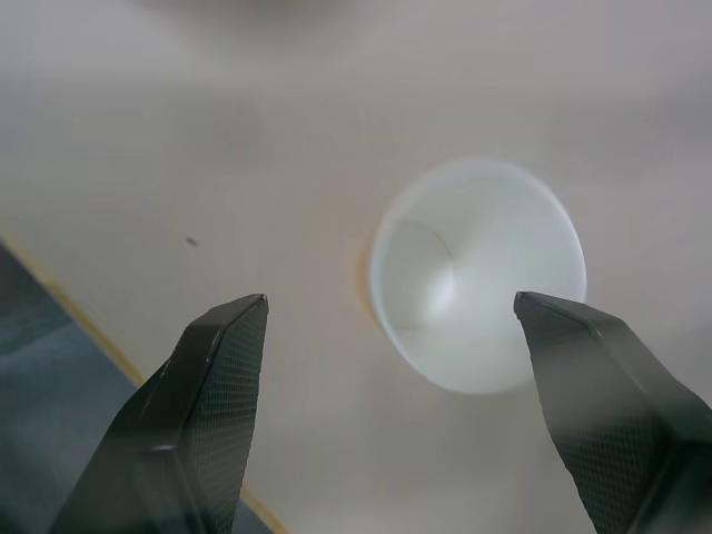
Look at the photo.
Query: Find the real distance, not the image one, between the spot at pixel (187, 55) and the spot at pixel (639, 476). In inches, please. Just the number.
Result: 8.1
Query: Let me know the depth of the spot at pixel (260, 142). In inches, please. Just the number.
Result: 7.8
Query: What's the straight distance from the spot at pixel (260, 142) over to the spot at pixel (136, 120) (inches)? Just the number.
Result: 2.1
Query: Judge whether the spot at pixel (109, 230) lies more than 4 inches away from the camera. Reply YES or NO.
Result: YES
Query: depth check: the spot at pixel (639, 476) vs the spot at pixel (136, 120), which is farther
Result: spot at pixel (136, 120)
